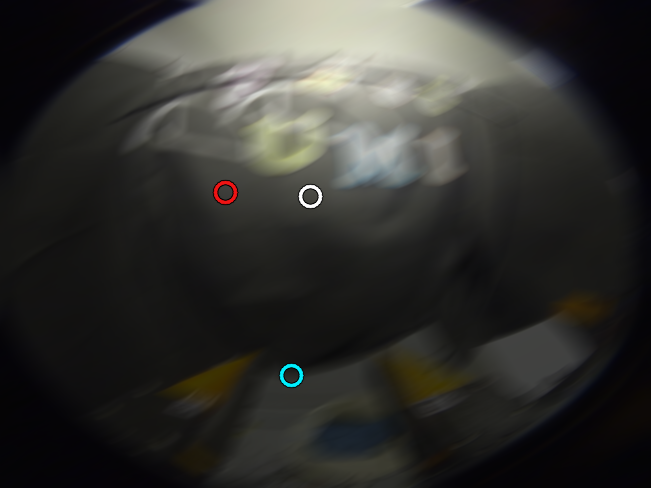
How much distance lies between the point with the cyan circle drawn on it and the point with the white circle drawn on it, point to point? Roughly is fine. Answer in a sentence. That's roughly 43 inches.
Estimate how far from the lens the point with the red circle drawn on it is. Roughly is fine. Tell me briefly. About 34 inches from the camera.
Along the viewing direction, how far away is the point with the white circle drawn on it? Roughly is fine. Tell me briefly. Roughly 37 inches from the viewpoint.
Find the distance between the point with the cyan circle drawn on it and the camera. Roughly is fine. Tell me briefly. 40 inches from the camera.
